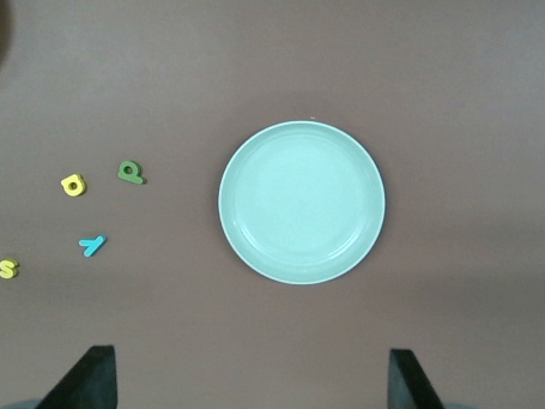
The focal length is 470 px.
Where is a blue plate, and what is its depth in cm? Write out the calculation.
Location: (301, 203)
Edges: (218, 202), (383, 202)
Apparent span = 383 − 218 = 165 px
Physical span ≈ 19.8 cm
Distance from the camera = focal length × physical span / apparent span = 470 × 19.8 / 165 = 56.4 cm
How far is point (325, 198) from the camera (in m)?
0.571
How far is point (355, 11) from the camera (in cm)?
54.1
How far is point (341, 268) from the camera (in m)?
0.568
